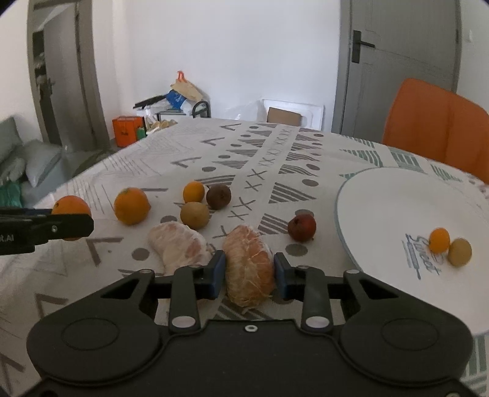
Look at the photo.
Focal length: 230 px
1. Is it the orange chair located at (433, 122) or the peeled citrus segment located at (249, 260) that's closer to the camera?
That's the peeled citrus segment.
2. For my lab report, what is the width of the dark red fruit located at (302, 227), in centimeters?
I'd put it at 2.5cm.
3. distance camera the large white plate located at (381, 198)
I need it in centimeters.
Around 21.1cm.
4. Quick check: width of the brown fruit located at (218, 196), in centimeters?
About 2.6cm, judging by the image.
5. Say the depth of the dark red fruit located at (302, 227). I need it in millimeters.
Its depth is about 188mm.
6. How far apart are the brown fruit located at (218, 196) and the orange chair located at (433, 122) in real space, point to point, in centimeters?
Best guess: 67.2cm.
